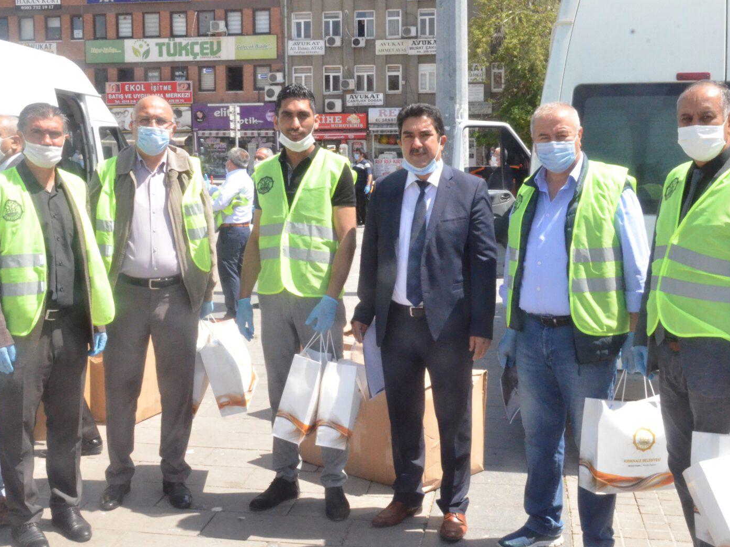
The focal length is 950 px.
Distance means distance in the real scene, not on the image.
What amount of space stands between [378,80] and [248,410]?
138 ft

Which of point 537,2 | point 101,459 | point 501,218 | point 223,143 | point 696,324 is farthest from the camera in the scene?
point 223,143

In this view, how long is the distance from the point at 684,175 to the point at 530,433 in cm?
128

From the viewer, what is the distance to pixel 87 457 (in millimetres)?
5520

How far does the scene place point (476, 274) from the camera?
4.15 meters

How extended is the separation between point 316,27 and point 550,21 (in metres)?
17.3

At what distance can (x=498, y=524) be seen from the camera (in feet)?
14.7

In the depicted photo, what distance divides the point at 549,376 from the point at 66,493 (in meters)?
2.24

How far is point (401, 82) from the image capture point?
46903mm

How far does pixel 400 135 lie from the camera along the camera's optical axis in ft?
14.4

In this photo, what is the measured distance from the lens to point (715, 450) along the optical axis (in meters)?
3.23

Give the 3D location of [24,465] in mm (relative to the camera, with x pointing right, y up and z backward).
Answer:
(-1508, -851, -4233)

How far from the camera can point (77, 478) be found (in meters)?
4.42

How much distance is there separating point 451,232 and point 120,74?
47.0 metres

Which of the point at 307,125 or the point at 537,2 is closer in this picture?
the point at 307,125

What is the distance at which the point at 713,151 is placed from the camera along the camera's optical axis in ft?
11.3

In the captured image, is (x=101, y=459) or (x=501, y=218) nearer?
(x=101, y=459)

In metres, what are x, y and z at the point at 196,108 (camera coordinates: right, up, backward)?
(-8.37, 8.18, -47.06)

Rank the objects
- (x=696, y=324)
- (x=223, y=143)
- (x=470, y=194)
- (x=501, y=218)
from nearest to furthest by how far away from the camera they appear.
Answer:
1. (x=696, y=324)
2. (x=470, y=194)
3. (x=501, y=218)
4. (x=223, y=143)

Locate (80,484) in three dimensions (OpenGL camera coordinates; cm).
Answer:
(-132, -98, -445)

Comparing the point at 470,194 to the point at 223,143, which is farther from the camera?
the point at 223,143

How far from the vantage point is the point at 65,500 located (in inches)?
171

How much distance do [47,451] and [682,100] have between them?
310cm
